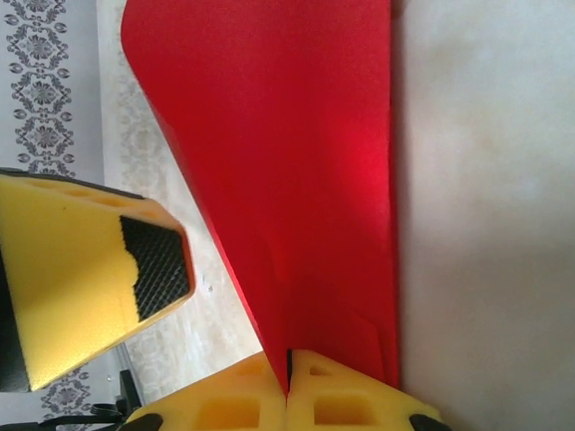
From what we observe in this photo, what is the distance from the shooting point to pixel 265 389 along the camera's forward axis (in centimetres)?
7.1

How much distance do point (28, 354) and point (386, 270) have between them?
0.09 metres

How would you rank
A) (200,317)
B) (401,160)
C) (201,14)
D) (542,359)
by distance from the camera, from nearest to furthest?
(542,359) < (401,160) < (201,14) < (200,317)

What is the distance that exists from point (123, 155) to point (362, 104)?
0.35m

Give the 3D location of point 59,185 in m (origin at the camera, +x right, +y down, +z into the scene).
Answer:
(-0.062, -0.008, 0.105)

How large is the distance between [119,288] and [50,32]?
23.17 inches

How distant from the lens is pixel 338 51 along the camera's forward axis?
80 mm

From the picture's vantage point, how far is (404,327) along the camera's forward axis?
0.07 meters

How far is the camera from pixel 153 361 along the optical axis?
309 millimetres

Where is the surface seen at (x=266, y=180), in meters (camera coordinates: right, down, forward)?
(-0.005, -0.009, 0.101)

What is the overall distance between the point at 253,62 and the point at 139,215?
0.05m

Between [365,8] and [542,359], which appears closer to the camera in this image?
[542,359]

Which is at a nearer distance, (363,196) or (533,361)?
(533,361)

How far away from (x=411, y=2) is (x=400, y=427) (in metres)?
0.07

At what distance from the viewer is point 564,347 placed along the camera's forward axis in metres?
0.05

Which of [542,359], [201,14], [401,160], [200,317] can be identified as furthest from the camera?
[200,317]

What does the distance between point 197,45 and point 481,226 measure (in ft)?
0.31

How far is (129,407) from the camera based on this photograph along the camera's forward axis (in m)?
0.39

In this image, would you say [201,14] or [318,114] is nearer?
[318,114]

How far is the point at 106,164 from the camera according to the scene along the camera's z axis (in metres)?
0.52

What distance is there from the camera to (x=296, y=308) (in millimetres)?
97

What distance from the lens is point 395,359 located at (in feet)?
0.25

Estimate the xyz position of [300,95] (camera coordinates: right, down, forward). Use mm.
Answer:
(3, -27, 90)
